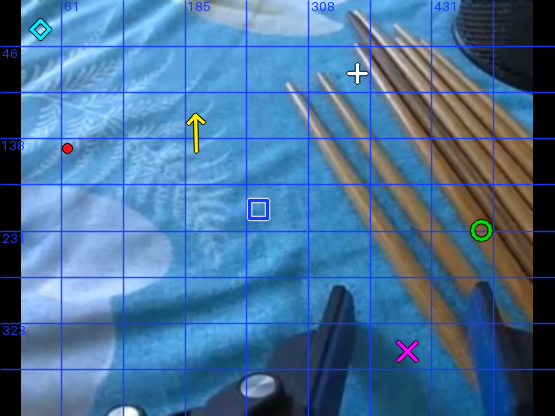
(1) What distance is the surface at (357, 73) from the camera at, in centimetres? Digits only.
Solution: 19.3
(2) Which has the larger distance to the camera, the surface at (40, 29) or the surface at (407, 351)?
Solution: surface at (40, 29)
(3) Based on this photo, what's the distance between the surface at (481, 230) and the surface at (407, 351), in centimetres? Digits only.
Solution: 4.9
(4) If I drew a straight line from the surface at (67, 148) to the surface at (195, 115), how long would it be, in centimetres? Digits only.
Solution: 5.8
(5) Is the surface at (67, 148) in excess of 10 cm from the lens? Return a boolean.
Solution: True
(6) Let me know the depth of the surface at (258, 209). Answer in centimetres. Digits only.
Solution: 15.7
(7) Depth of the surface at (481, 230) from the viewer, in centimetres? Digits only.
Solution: 14.0
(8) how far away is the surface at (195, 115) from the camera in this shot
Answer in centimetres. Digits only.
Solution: 18.5
